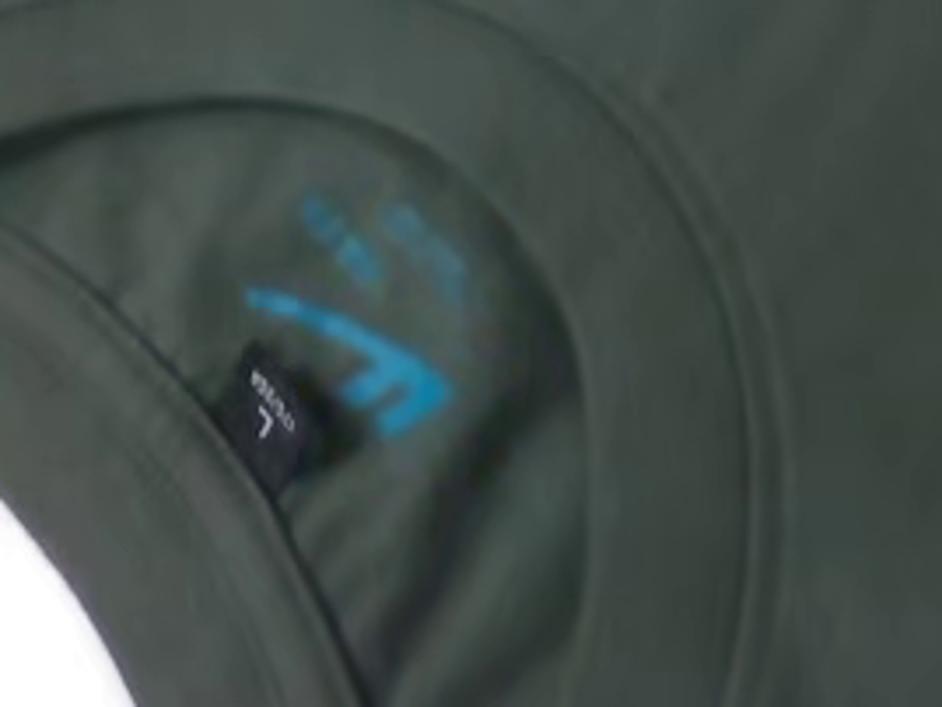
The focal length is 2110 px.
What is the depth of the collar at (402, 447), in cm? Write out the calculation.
True size ≈ 9.5 cm
Edges: (110, 639), (701, 252)
Apparent size = √((701 - 110)² + (639 - 252)²) = 706 px
Distance = focal length × true size / apparent size = 2110 × 9.5 / 706 = 28.4 cm
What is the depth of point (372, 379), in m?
0.285
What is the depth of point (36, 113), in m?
0.313
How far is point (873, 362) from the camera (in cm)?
26.5
